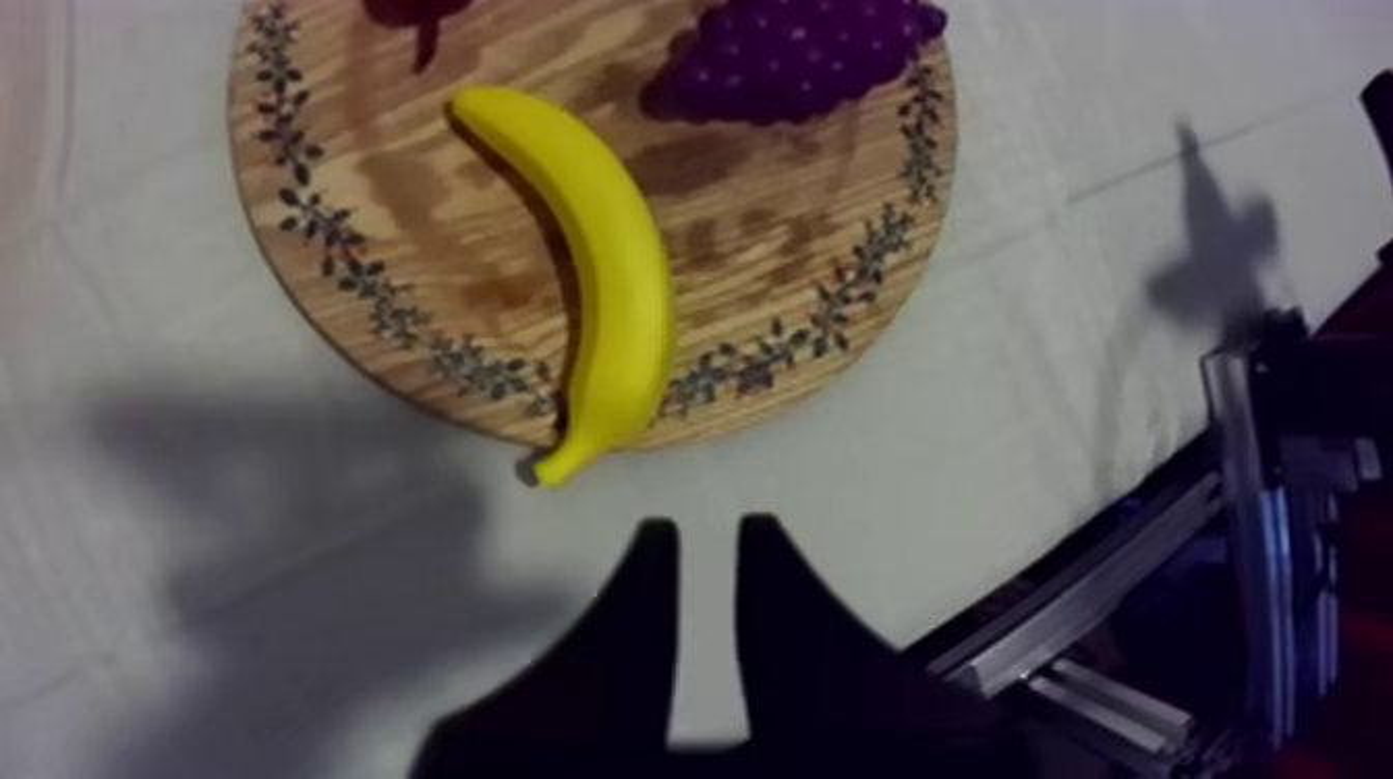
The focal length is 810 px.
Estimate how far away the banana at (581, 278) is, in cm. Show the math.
Actual size ≈ 13.8 cm
Endpoints: (541, 101), (619, 444)
Size in pixels = √((619 - 541)² + (444 - 101)²) = 352 px
Distance = focal length · actual size / size in pixels = 810 · 13.8 / 352 = 31.8 cm
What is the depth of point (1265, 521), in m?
0.422
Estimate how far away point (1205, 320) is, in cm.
44.4
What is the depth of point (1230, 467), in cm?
43.3
